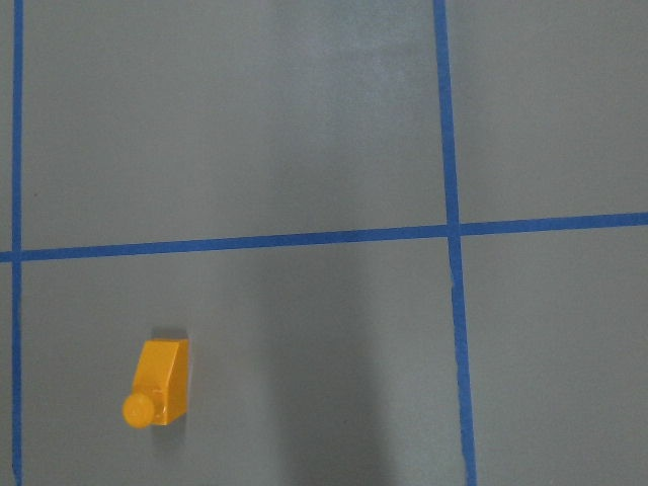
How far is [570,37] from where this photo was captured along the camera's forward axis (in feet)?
1.244

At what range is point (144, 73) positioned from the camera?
1.417ft

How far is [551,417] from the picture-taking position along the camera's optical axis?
367mm

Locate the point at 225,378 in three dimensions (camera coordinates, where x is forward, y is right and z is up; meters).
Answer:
(0.406, -0.087, -0.119)

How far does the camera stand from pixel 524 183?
0.379 m

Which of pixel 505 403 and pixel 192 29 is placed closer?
pixel 505 403

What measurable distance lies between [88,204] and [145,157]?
0.227ft

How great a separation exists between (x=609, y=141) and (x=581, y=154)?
2.3 centimetres

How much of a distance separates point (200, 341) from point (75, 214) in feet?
0.554

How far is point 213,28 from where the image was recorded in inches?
16.70

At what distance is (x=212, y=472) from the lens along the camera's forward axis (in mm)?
404

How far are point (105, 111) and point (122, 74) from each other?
3.8 centimetres

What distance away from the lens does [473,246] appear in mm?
382

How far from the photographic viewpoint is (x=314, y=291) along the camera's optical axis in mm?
399

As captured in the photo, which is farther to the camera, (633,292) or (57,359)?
(57,359)

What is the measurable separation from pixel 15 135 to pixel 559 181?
1.619 feet

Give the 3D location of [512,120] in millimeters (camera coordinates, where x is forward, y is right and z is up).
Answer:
(382, 153, 98)

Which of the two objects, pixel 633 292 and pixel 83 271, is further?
pixel 83 271

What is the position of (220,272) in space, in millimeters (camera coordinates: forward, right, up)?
(412, -92, -28)

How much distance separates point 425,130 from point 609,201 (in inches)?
6.09

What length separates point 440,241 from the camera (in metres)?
0.386
